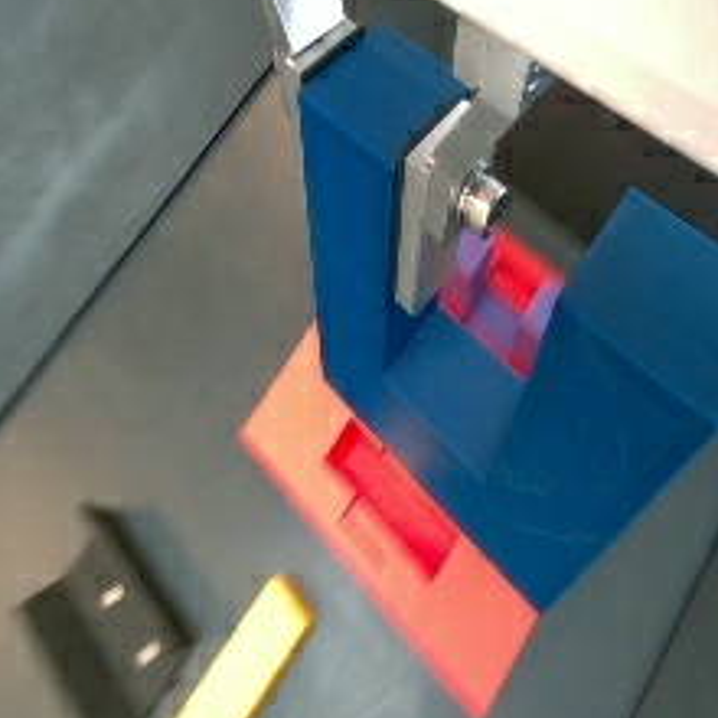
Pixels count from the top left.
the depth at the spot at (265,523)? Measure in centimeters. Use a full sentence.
The camera sees the spot at (265,523) at a depth of 43.8 centimeters.
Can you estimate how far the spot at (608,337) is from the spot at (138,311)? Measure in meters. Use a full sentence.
Going straight from the spot at (138,311) to the spot at (608,337) covers 0.493 meters.
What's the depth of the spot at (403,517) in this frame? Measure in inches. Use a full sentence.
Relative to the camera, the spot at (403,517) sits at a depth of 16.4 inches.
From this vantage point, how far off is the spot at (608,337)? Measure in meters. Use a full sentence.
The spot at (608,337) has a depth from the camera of 0.092 meters.
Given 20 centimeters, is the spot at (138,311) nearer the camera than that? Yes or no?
no
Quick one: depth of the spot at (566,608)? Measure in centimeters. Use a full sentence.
The range from the camera to the spot at (566,608) is 39.4 centimeters.
